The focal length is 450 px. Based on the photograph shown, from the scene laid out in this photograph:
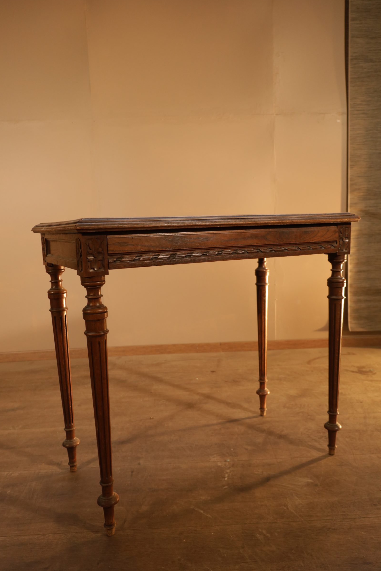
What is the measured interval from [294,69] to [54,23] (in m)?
1.63

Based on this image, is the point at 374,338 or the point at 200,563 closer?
the point at 200,563

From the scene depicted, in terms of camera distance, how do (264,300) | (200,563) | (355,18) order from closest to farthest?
(200,563), (264,300), (355,18)

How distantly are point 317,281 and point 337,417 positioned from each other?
1.41m

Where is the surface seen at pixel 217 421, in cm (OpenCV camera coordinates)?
(12, 62, 205)

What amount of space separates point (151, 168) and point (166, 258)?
6.59ft

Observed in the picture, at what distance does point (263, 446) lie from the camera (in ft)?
5.87

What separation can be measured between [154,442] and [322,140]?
2.35 metres

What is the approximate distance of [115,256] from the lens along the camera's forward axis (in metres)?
1.17

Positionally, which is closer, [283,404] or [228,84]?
[283,404]

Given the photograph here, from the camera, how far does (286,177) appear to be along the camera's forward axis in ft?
10.3

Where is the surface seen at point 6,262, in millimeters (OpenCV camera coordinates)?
(-1275, -160, 3135)

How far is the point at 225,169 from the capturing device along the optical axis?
3.12m

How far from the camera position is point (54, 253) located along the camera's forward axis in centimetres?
149

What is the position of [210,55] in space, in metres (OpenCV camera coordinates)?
(0.14, -1.55, 3.03)

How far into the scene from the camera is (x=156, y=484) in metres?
1.55

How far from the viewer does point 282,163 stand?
3138mm

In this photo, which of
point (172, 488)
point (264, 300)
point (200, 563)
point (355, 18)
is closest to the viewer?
point (200, 563)

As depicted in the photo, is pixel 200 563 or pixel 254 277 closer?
pixel 200 563

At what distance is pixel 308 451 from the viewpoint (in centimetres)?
173

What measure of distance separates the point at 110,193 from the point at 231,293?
109 centimetres

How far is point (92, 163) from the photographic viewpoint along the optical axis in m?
3.08

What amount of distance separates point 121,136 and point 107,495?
2423 millimetres
